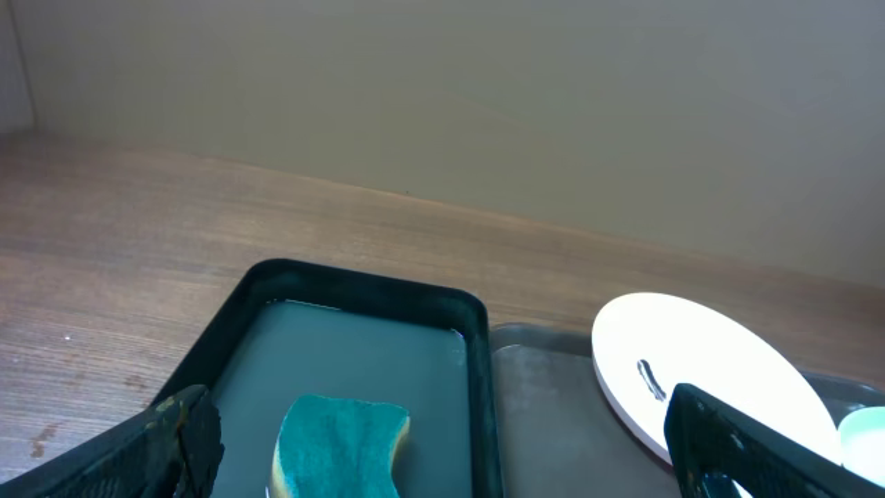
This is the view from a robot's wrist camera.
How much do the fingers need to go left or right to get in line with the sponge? 5.4 centimetres left.
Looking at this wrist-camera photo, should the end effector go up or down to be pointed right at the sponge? Down.
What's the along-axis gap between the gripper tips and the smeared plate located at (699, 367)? 23.1 centimetres.
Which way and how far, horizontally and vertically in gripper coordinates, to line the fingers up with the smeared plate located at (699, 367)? 22.2 centimetres right, 18.8 centimetres down.
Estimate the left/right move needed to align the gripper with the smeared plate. 22.2 centimetres right.
